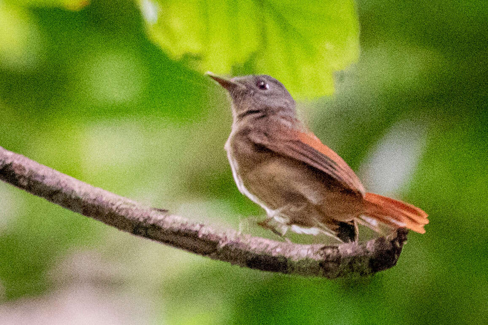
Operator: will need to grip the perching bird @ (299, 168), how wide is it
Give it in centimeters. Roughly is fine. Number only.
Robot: 5
